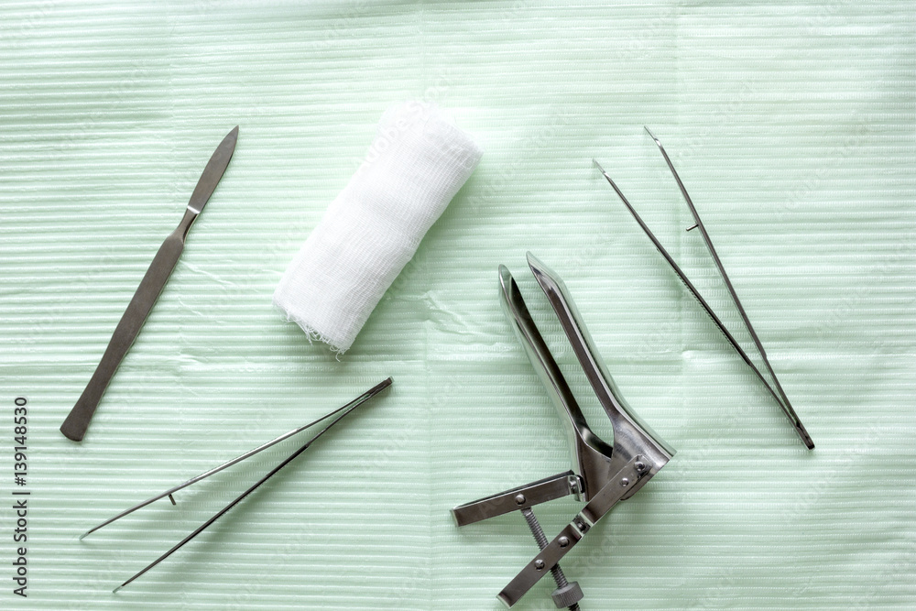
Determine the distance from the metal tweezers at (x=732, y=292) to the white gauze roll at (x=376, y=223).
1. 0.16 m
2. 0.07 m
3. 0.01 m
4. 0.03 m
1
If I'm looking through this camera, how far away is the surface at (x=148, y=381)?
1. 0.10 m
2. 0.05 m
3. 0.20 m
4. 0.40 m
4
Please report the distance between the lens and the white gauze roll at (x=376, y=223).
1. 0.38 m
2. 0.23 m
1
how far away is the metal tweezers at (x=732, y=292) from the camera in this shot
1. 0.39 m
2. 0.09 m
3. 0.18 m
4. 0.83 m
1
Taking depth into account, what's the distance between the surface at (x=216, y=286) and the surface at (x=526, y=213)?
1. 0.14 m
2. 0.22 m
1
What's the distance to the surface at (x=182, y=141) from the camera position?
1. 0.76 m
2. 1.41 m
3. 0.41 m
3
